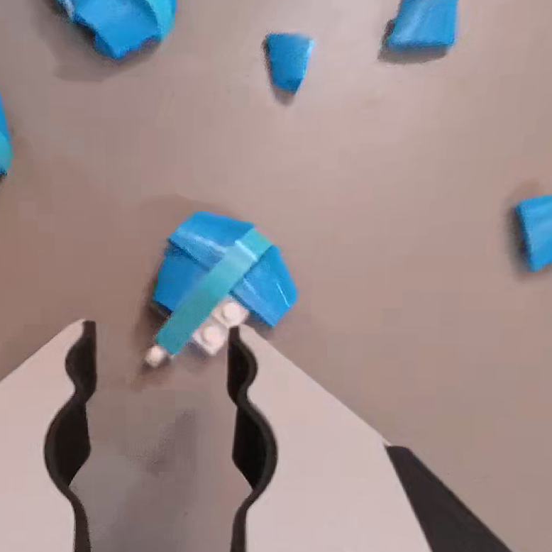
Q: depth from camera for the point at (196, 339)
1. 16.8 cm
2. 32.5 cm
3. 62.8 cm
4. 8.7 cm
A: 1
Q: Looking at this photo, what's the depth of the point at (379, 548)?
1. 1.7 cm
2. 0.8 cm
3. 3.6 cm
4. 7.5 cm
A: 4
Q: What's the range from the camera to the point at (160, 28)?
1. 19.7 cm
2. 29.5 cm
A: 1
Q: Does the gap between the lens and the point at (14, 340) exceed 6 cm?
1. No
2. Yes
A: 2
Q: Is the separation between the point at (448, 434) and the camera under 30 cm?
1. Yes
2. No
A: 1
